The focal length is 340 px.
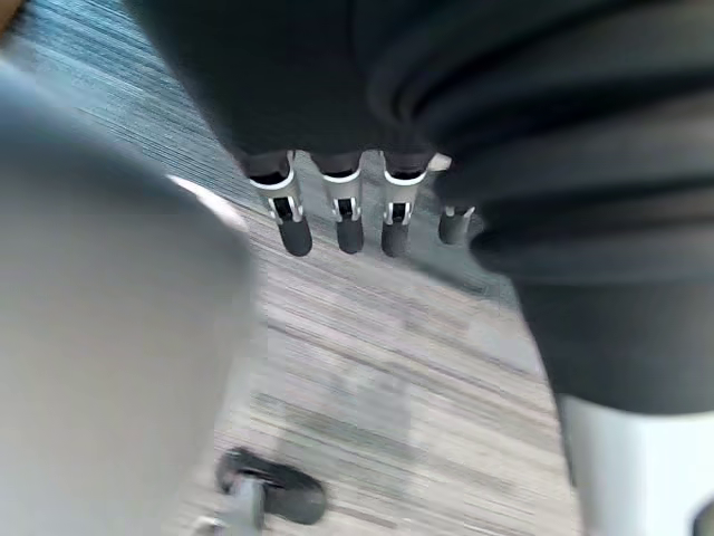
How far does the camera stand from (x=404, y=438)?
51.8 cm

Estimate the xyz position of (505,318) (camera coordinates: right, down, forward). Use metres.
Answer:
(0.224, 0.065, 0.544)

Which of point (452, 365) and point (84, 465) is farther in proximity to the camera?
point (452, 365)

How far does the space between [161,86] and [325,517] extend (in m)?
0.658

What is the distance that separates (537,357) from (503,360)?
0.196 feet

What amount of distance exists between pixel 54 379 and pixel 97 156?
0.215 ft

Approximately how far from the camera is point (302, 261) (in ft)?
1.604

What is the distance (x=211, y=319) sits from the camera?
0.409ft

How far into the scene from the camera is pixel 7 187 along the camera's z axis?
8.5cm

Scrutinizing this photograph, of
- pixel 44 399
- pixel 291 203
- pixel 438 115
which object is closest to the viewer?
pixel 438 115

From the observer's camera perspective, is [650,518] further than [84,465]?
No

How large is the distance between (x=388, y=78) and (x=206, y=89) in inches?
1.55

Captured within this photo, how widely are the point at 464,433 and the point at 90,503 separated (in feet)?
1.716

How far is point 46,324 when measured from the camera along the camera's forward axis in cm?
8.7

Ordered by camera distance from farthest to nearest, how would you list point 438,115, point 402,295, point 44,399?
point 402,295, point 44,399, point 438,115

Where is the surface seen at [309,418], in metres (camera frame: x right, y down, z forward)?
(-0.084, 0.205, 0.495)

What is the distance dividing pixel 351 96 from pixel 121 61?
1.836 ft

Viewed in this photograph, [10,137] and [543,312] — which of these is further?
[10,137]

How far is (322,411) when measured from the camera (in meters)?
0.498

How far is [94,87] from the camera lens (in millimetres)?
441

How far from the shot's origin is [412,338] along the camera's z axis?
51.5 cm

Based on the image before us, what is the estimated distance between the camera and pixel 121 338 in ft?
0.326

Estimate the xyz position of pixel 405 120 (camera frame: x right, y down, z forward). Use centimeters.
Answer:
(0.8, -3.3, 7.1)
